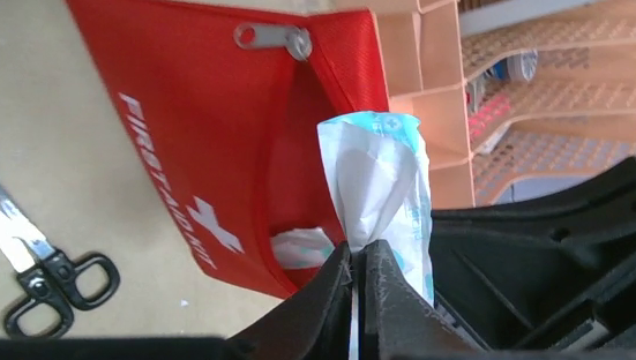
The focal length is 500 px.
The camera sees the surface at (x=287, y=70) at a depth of 179 millimeters.
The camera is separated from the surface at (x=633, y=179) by 189 millimeters.
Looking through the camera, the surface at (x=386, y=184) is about 133 millimeters away.
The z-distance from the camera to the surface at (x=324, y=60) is 177 millimeters.
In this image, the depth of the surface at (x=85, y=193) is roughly 321 millimeters.
